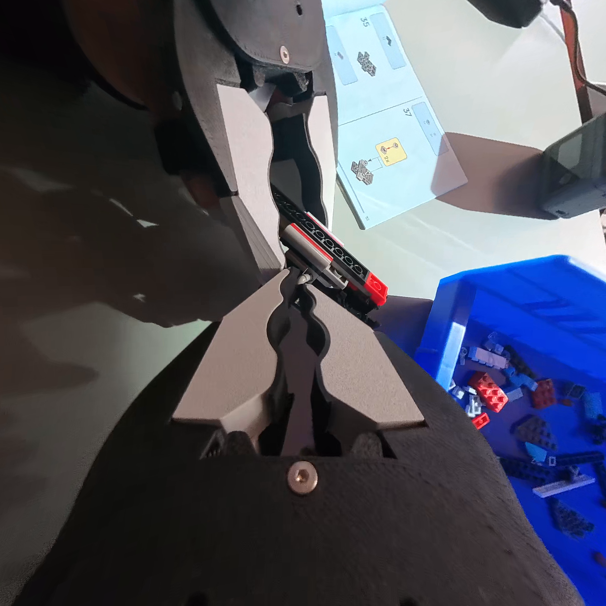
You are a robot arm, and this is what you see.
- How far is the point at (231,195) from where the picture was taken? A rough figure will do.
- That's 0.11m.
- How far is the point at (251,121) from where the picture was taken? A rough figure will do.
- That's 0.11m.
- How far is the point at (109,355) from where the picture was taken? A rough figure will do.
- That's 0.18m.
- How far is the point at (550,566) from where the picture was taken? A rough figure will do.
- That's 0.04m.
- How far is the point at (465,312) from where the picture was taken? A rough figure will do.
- That's 0.18m.
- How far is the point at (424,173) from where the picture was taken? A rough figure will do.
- That's 0.25m.
